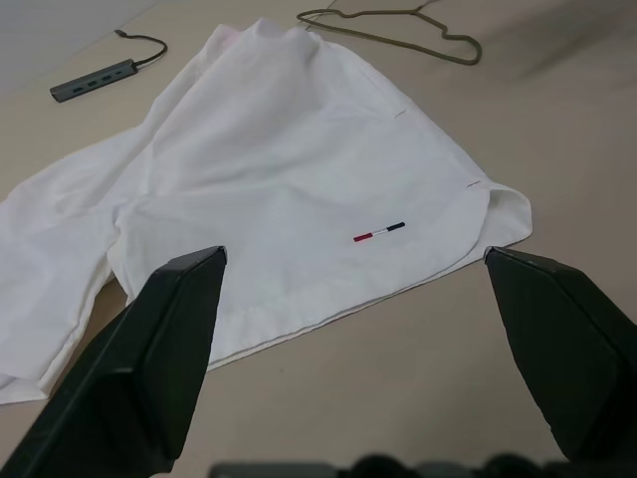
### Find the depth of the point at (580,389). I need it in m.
0.067

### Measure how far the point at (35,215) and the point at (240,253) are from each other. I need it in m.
0.208

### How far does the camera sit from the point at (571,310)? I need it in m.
0.070

